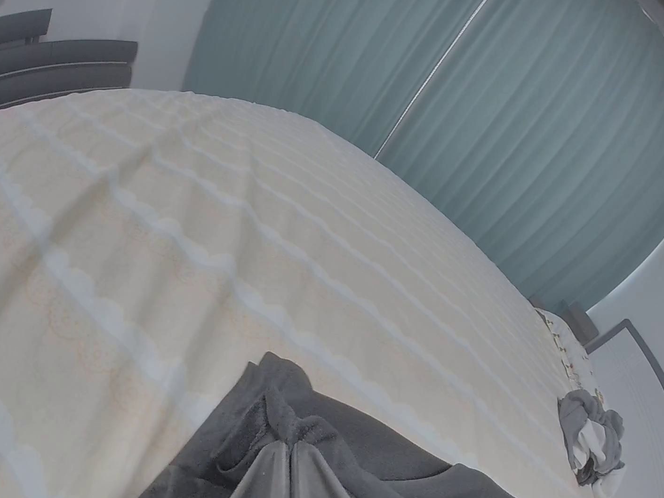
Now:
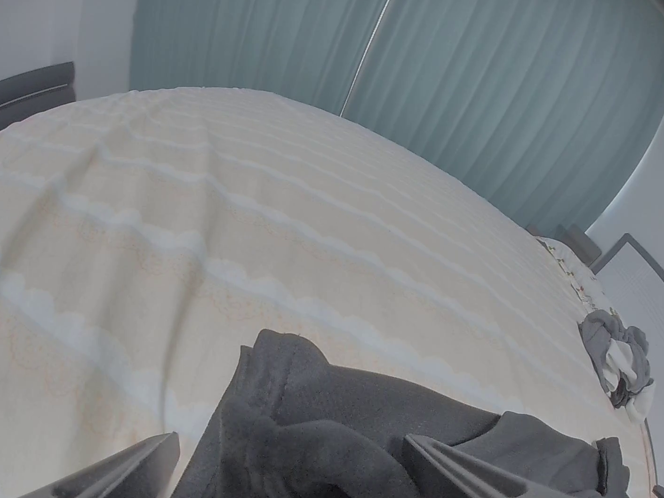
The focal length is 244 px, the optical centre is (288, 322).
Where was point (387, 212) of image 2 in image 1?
[394, 265]
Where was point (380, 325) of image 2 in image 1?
[364, 367]
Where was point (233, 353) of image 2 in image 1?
[240, 364]
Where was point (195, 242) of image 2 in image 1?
[224, 264]
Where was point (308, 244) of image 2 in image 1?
[318, 284]
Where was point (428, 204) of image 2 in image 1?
[436, 261]
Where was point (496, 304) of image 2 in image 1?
[475, 367]
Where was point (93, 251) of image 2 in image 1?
[137, 251]
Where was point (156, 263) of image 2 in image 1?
[190, 276]
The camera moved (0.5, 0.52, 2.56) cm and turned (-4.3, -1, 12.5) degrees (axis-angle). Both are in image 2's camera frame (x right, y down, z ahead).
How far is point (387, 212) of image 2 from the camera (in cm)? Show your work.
Same point in image 1: (394, 265)
Lens distortion: too large to triangulate
Depth by eye ≈ 25.2 cm
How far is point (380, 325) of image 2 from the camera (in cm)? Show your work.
Same point in image 1: (364, 367)
Lens distortion: small
Corrected for the turn = (364, 367) rotated by (4.3, 1, -12.5) degrees = (374, 331)
Parallax in x = 374 − 380 = -6 px, too small to triangulate
Depth by eye ≈ 14.1 cm
